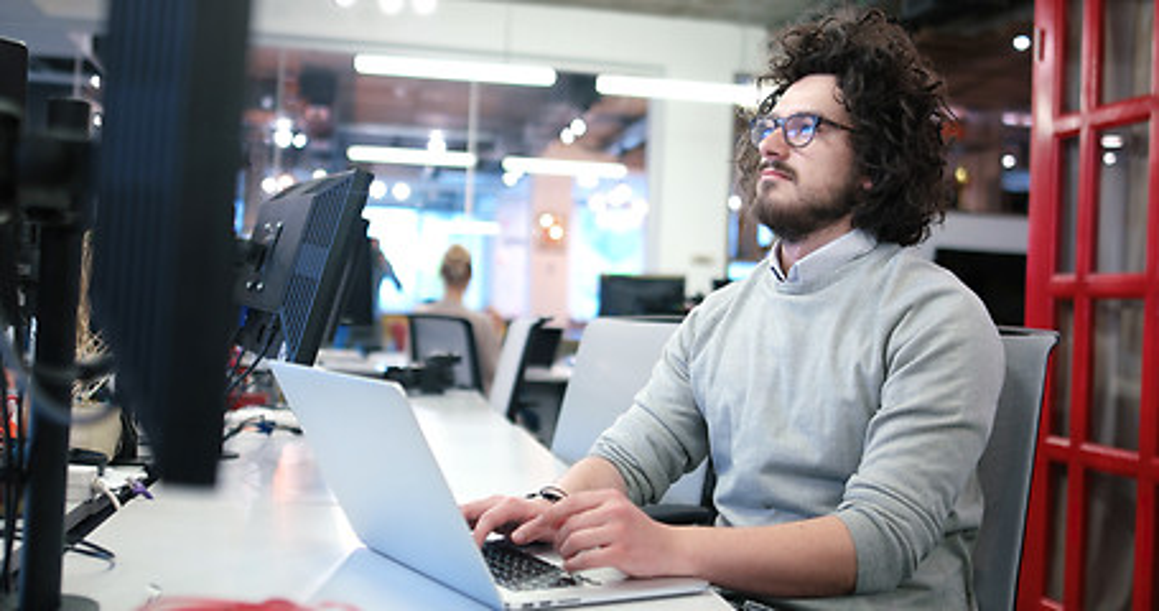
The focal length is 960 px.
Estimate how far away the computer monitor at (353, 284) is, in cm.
249.8
